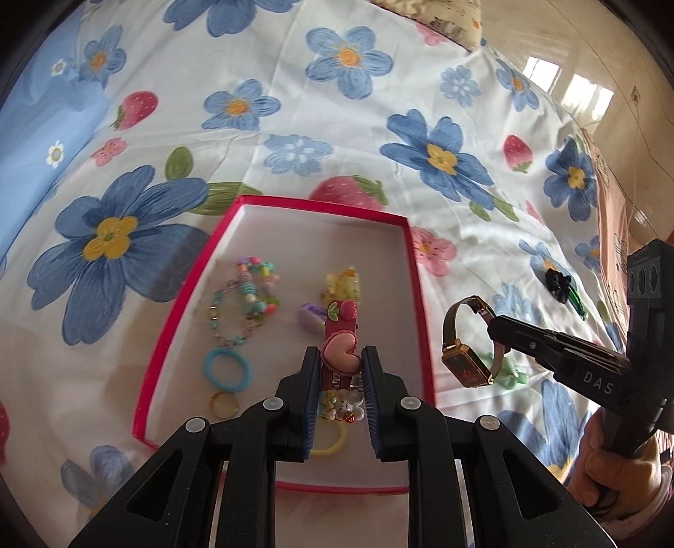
closer to camera (the black scrunchie seen at (x=557, y=283) vs the yellow translucent clip seen at (x=343, y=280)):
yellow translucent clip
spatial distance the hair clip seen at (x=338, y=348) to the yellow translucent clip seen at (x=343, y=280) (centimetres):
12.2
3D distance between the black scrunchie seen at (x=557, y=283) and the spot at pixel (x=517, y=167) (centimetres):
40.3
camera-to-hair clip seen at (x=338, y=348) distance (centimetres):
11.8
line length the spot at pixel (x=511, y=149) to the spot at pixel (x=235, y=371) (centimetres):
76.9
